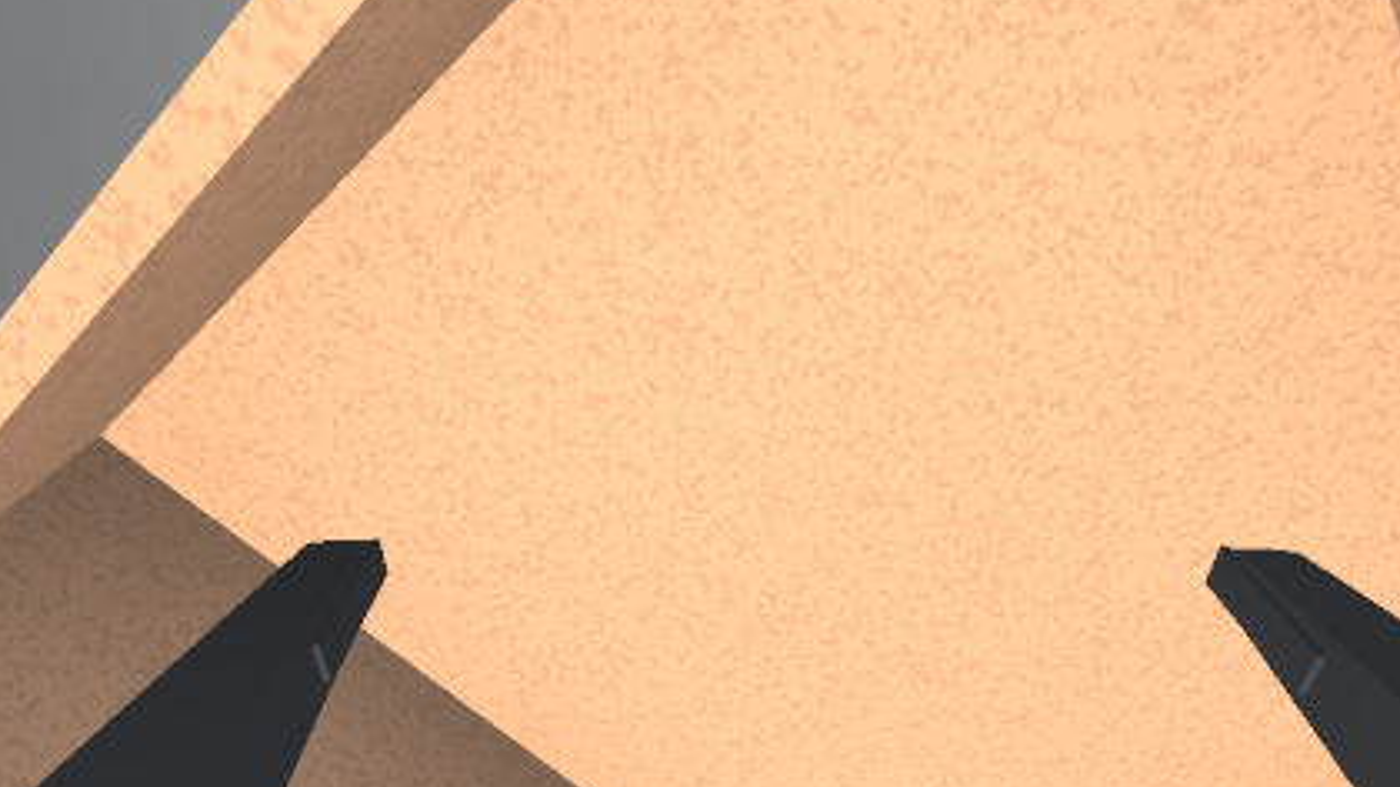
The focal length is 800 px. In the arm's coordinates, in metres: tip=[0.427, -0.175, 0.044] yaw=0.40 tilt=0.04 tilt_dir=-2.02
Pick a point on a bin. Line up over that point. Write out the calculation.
Bin: pixel (795, 445)
Going straight down, the gripper lands at: (776, 385)
Gap right in the picture ≈ 0.003 m
Gap up in the picture ≈ -0.010 m
Picture right, in the arm's axes = (cos(yaw), sin(yaw)) = (cos(0.40), sin(0.40)) = (0.921, 0.389)
Picture up, in the arm's axes = (-sin(yaw), cos(yaw)) = (-0.389, 0.921)
Move = gap right * picture right + gap up * picture up = 0.003 * (0.921, 0.389) + (-0.010) * (-0.389, 0.921) = (0.007, -0.008) m
Target = tip + move = (0.427, -0.175) + (0.007, -0.008) = (0.434, -0.183) m
Distance to move = sqrt(0.007^2 + (-0.008)^2) = 0.011 m
Lined up before moving (within 0.02 m)? 0.011 < 0.02, so yes
